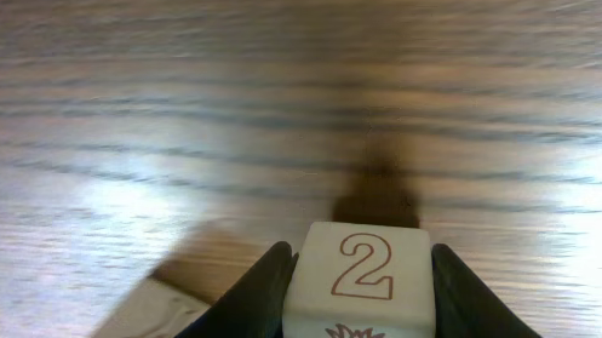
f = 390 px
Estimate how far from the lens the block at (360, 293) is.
7.5 cm.

